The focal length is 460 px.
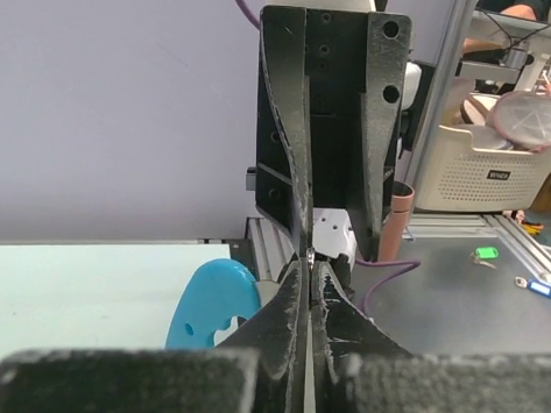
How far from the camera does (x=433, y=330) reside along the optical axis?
0.651 m

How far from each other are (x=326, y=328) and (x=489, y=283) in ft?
2.558

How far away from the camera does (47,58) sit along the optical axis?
0.684m

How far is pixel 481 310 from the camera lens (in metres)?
0.704

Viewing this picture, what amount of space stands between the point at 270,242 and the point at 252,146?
174mm

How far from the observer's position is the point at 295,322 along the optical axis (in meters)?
0.091

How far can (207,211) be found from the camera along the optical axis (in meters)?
0.850

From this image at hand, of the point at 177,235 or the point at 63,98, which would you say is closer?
the point at 63,98

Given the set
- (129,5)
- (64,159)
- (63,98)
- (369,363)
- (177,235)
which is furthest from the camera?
(177,235)

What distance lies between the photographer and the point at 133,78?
2.344 ft

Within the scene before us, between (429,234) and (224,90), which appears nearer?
(224,90)

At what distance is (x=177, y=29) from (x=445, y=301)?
59.1 cm

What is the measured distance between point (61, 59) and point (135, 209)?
0.267 m

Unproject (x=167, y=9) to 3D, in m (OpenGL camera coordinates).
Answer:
(-0.154, 0.283, -0.672)

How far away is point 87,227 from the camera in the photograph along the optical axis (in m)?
0.827

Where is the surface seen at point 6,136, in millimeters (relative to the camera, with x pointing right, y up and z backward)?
(-410, 107, -732)

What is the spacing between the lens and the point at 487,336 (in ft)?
2.136
